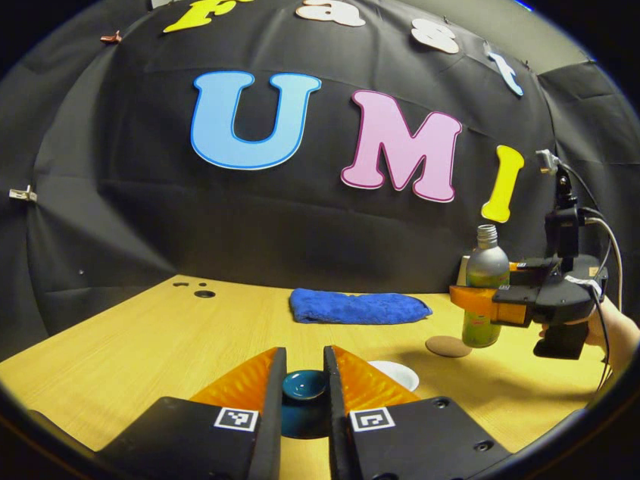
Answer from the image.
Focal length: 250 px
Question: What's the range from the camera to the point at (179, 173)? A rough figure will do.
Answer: The depth is 54 cm.

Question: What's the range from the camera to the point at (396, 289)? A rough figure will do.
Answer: The depth is 74 cm.

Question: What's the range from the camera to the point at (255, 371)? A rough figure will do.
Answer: The depth is 11 cm.

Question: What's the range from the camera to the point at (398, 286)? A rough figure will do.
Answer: The depth is 74 cm.

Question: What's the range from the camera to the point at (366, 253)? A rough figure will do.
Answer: The depth is 69 cm.

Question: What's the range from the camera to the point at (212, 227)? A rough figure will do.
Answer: The depth is 61 cm.

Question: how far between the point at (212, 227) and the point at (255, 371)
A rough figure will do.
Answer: The distance is about 57 cm.

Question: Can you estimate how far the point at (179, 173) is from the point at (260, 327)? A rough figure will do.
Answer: 48 cm

